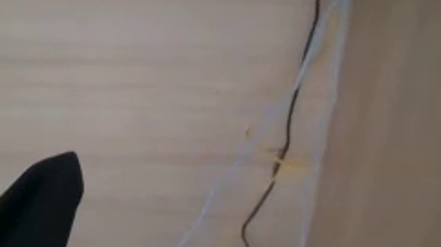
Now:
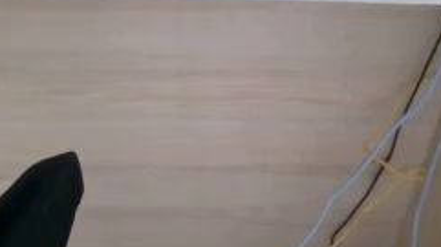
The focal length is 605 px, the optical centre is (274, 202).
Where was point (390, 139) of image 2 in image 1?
[282, 128]
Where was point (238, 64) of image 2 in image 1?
[115, 52]
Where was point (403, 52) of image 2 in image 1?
[282, 39]
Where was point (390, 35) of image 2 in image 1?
[265, 22]
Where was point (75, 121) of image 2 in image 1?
out of view
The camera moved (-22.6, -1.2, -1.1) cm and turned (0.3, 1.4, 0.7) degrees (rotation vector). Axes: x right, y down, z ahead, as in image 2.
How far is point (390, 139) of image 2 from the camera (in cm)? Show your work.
Match in image 1: (282, 128)
Lens distortion: small
With the camera's turn undone = (282, 128) rotated by (-0.3, -1.4, -0.7) degrees = (266, 131)
Shift in x = 266 - 390 = -124 px
Pixels from centre = 266 - 274 = -8 px
Depth = (focal length · move right - pixels from centre · move ahead) / shift = (605 · (-22.6) - (-8) · (-1.1)) / (-124) = (-13673 - 8.8) / (-124) = -13681.8 / (-124) = 110.3 cm
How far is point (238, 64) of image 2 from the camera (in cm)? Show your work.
Match in image 1: (115, 52)
Lens distortion: small
With the camera's turn undone = (115, 52) rotated by (-0.3, -1.4, -0.7) degrees = (97, 56)
Shift in x = 97 - 238 = -141 px
Pixels from centre = 97 - 274 = -177 px
Depth = (focal length · move right - pixels from centre · move ahead) / shift = (605 · (-22.6) - (-177) · (-1.1)) / (-141) = (-13673 - 194.7) / (-141) = -13867.7 / (-141) = 98.4 cm
